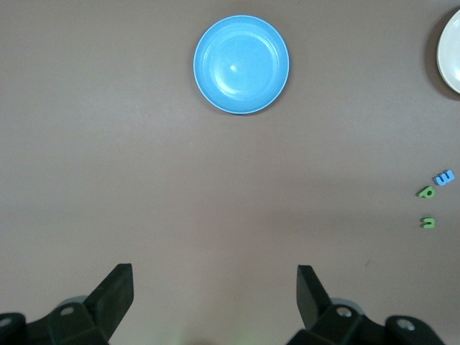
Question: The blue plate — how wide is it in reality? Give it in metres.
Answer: About 0.198 meters, judging by the image.

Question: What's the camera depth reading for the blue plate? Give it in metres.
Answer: 0.595 meters, roughly.

